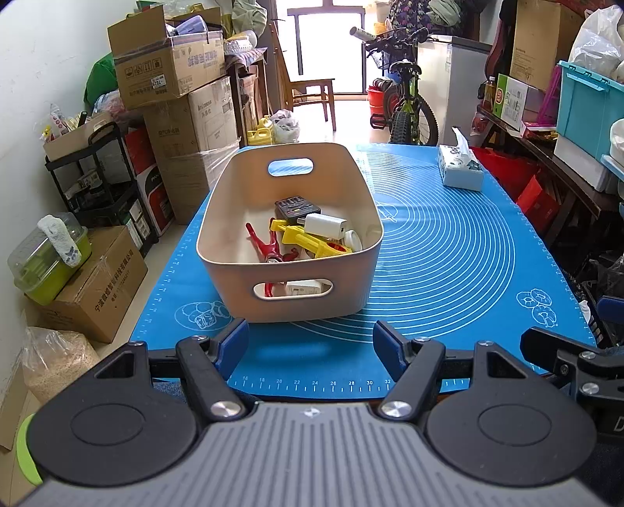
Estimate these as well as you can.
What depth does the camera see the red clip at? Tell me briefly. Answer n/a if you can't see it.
16.4 inches, roughly.
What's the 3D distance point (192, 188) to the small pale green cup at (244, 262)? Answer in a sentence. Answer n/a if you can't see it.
n/a
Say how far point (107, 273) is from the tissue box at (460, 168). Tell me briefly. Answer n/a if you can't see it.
~43.5 inches
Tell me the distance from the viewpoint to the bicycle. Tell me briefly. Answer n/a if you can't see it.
About 43.3 inches from the camera.
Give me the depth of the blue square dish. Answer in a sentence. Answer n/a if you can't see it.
n/a
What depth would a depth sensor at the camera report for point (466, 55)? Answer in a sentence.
I'd estimate 44.9 inches.
